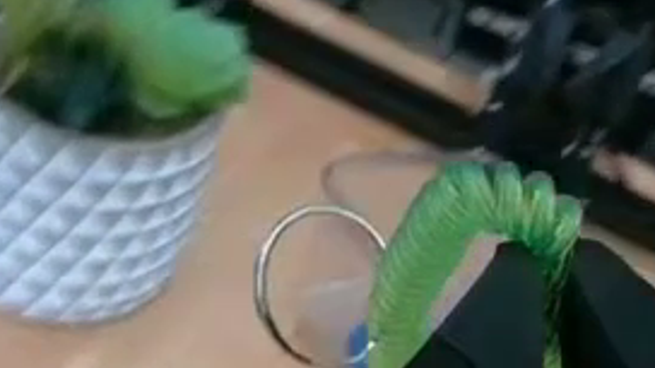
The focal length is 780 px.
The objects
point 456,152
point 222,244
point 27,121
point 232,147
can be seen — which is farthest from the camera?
point 456,152

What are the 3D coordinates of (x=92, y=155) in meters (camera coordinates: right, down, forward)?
(-0.107, -0.014, 0.382)

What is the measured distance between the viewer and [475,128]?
2.447 feet

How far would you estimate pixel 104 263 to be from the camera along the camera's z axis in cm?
42.8

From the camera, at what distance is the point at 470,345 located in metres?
0.072

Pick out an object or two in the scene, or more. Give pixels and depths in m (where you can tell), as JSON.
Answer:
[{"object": "metal ring", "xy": [307, 285]}, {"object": "green spring keychain", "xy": [458, 220], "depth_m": 0.104}]

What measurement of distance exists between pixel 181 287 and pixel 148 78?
0.526 feet

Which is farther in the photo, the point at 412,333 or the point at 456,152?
the point at 456,152

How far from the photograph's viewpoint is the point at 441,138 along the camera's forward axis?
73.1 centimetres

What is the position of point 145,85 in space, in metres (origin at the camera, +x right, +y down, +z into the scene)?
(-0.085, -0.048, 0.388)

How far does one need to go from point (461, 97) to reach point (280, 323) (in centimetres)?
39.5

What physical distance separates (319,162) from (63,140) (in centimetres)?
29.9

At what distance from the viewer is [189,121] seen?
413 mm

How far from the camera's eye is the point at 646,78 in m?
0.488

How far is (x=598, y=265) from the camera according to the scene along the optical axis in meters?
0.090

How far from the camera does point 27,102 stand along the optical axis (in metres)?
0.387

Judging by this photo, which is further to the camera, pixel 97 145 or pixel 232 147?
pixel 232 147

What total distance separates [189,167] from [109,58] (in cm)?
6.9
